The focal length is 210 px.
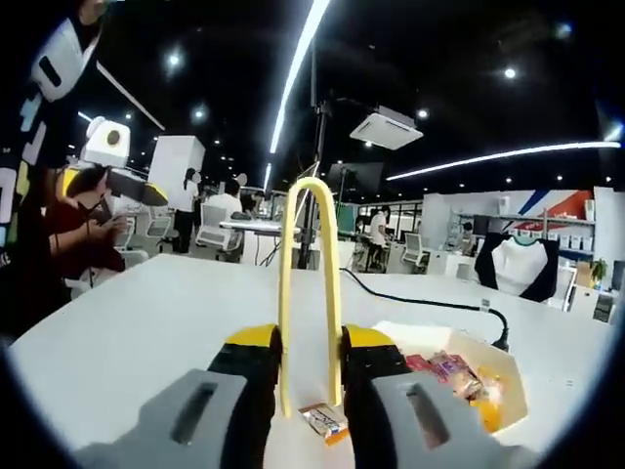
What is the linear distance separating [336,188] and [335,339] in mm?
1995

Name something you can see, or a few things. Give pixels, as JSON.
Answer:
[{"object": "paper tray", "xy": [493, 363]}, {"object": "wrapped snack", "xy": [322, 421]}, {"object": "plug", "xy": [501, 339]}, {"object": "white table", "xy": [127, 332]}]

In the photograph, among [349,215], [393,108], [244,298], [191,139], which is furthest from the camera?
[191,139]

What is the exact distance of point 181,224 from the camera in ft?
10.256

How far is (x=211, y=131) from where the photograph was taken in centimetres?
398.4

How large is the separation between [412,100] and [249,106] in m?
2.729

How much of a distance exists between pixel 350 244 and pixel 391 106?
2.285m

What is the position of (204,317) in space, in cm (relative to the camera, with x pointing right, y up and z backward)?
(-14.3, -11.3, -23.6)

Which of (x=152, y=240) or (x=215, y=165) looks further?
(x=215, y=165)

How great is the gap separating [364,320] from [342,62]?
2.754m

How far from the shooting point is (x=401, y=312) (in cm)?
35.5

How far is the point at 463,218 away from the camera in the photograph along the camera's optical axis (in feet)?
14.346

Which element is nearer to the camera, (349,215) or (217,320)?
(217,320)

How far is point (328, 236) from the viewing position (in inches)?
3.81

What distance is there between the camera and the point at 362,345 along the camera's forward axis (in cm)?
8.2

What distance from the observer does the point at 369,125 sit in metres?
2.710

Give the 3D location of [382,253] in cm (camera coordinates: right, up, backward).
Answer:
(164.3, -45.7, -448.5)

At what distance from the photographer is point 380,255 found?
4.518m
